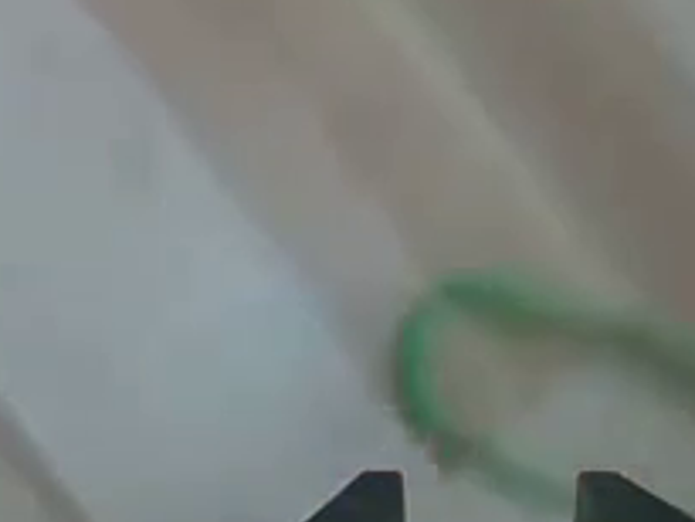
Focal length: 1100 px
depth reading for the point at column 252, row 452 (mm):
154
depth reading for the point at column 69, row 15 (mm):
168
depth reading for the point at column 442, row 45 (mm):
183
